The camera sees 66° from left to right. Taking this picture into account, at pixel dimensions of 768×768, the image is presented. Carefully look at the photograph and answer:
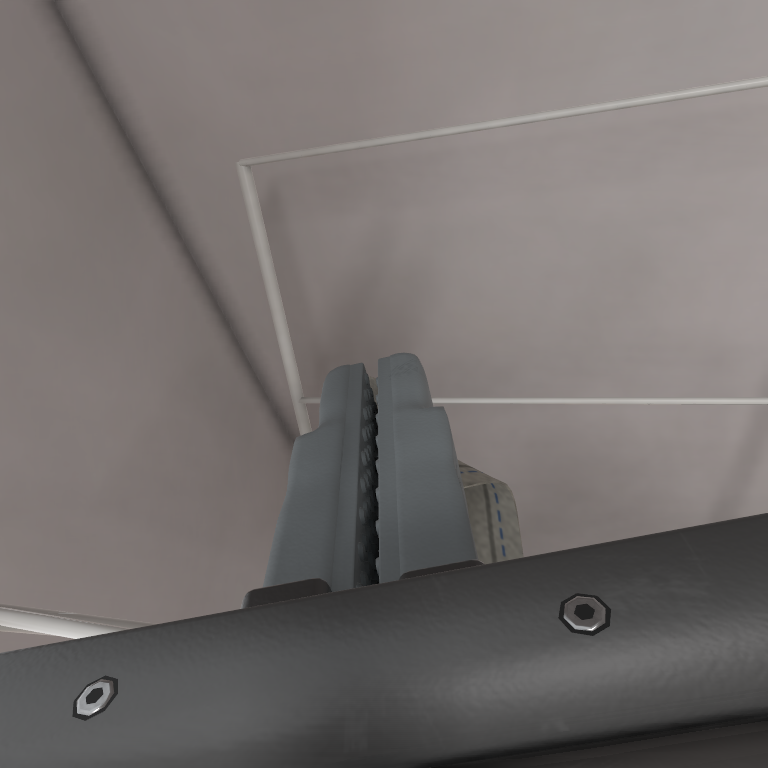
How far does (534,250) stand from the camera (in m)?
0.732

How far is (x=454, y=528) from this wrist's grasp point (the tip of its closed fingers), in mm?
68

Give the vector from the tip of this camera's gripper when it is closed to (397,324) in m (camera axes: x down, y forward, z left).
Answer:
(-0.090, 0.720, -0.021)

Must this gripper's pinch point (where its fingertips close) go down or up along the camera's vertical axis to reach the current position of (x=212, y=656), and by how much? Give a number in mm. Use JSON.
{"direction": "down", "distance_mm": 27}

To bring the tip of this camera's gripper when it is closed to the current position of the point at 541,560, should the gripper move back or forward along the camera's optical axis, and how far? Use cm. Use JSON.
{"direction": "back", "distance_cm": 9.0}

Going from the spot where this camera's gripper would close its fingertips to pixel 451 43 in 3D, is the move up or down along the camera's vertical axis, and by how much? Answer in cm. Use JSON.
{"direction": "up", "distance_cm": 34.2}

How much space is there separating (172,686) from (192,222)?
0.845 meters

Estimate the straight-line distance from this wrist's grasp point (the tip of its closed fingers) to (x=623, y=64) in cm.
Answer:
56.6

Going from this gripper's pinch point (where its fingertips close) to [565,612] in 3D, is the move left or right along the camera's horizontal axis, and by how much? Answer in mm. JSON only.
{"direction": "right", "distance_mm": 18}

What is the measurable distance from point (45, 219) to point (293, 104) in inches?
11.81

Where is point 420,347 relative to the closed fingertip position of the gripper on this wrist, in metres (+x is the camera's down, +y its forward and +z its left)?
(-0.058, 0.742, -0.056)

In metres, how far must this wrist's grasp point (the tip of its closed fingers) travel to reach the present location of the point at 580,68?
0.561

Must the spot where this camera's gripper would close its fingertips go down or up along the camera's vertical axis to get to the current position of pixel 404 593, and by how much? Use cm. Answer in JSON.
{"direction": "down", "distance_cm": 2.0}

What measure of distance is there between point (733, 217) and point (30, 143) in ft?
2.490

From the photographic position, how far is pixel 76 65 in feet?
2.229

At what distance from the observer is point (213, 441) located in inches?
36.10

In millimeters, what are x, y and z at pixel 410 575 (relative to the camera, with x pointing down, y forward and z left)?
(26, 80, -4)

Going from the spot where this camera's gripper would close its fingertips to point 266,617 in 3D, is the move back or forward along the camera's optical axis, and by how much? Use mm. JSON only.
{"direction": "back", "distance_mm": 87}

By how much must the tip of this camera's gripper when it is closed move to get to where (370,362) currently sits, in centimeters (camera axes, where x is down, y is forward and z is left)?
(-3.7, 79.1, 2.0)

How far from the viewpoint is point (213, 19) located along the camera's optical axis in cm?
62.6
